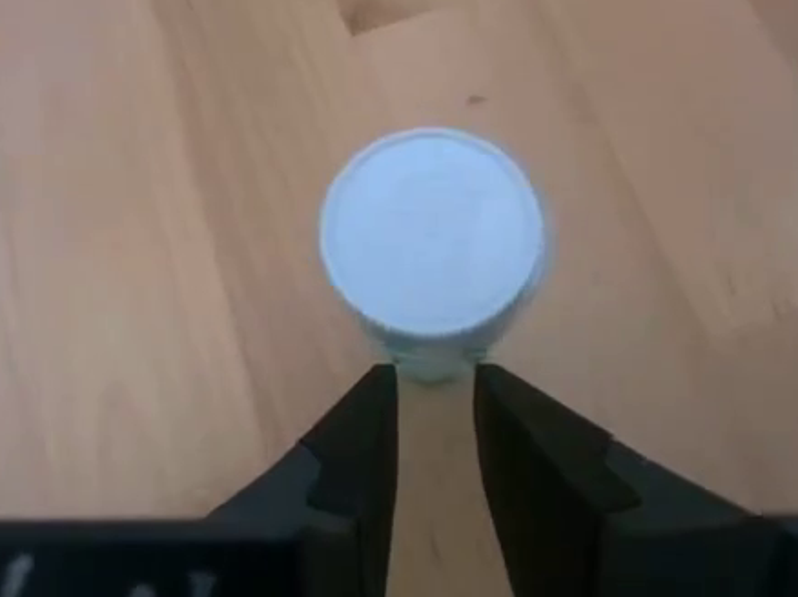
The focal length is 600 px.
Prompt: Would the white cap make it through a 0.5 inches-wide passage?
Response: No.

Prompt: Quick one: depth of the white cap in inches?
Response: 2.8 inches.

